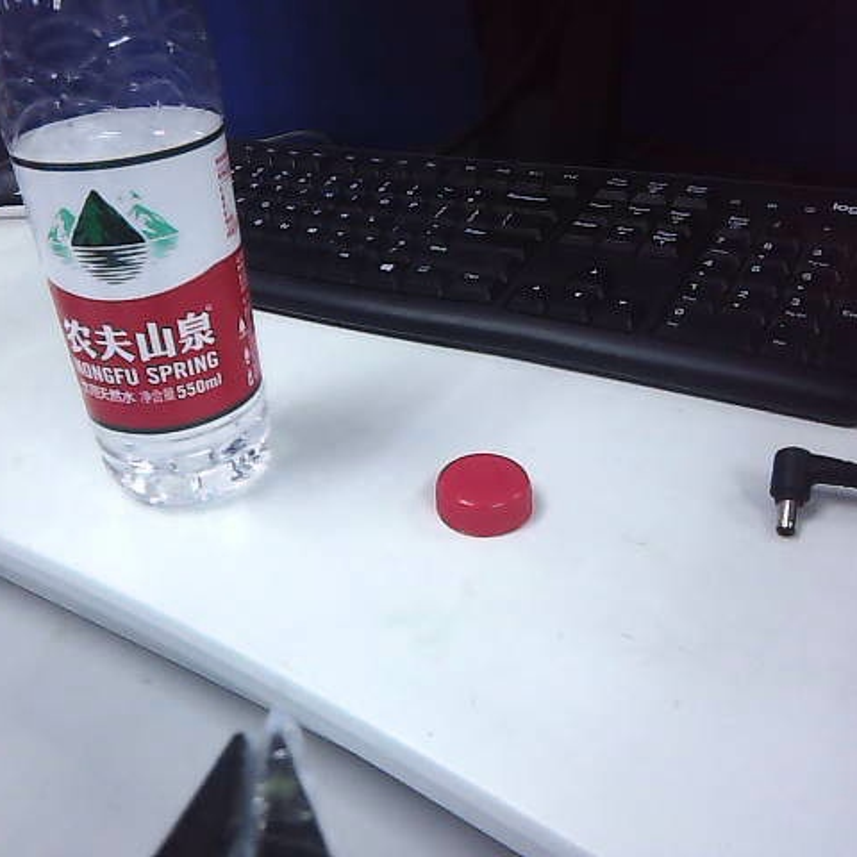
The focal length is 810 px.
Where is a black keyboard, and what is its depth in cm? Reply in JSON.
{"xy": [743, 293], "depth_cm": 32.9}
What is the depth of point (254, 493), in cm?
29.7
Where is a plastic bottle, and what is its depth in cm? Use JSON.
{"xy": [104, 84], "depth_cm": 21.4}
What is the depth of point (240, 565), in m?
0.266
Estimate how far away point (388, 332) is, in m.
0.386
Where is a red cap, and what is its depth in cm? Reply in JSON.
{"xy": [482, 490], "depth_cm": 26.7}
